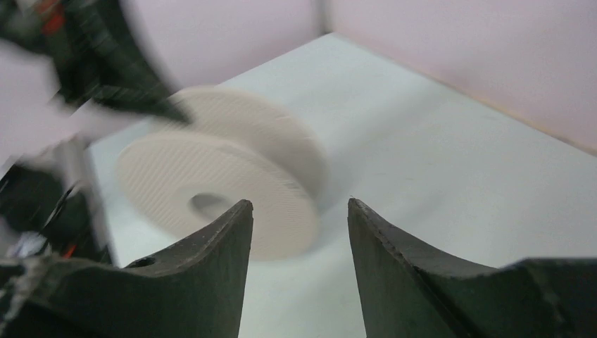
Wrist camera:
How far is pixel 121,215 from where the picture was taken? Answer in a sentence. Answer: Measured from the camera, pixel 121,215 is 20.7 inches away.
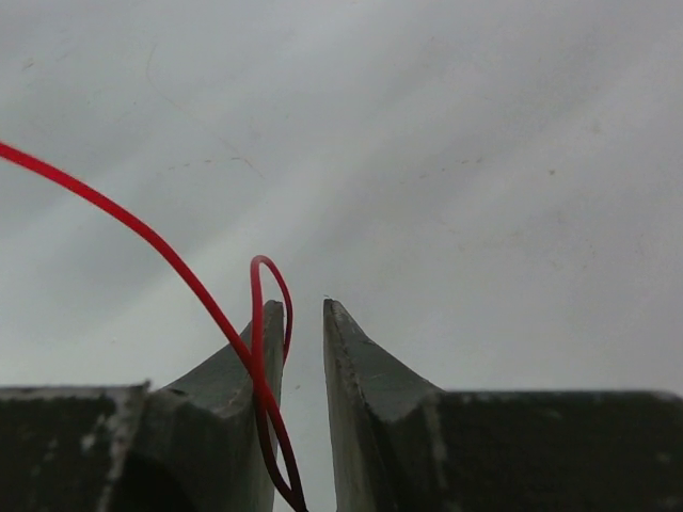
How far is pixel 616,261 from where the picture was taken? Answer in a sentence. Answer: Measured from the camera, pixel 616,261 is 11.3 inches away.
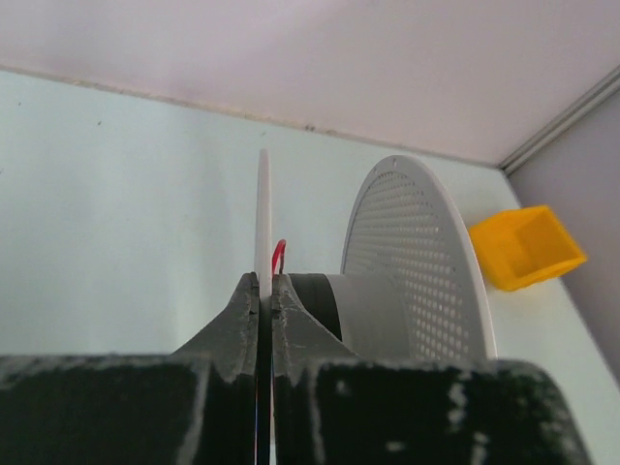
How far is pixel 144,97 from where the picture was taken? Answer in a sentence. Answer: Measured from the camera, pixel 144,97 is 24.6 inches away.
